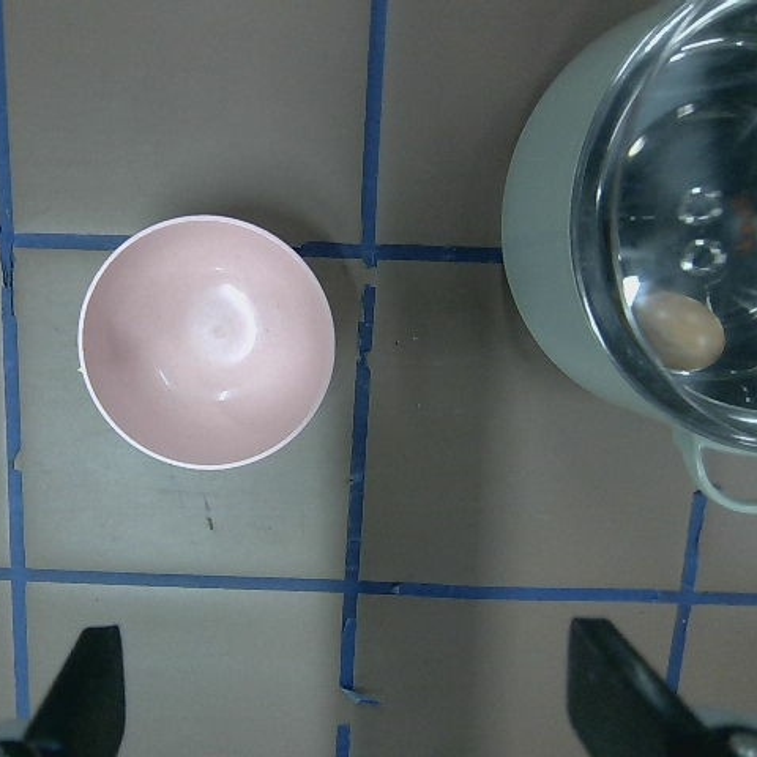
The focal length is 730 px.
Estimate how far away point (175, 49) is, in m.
0.46
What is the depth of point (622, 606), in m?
0.53
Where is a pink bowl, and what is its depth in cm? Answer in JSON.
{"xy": [207, 331], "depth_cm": 48.2}
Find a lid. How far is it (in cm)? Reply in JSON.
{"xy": [680, 174], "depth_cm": 42.5}
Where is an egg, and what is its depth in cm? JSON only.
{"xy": [680, 327], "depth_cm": 41.9}
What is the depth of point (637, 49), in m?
0.33
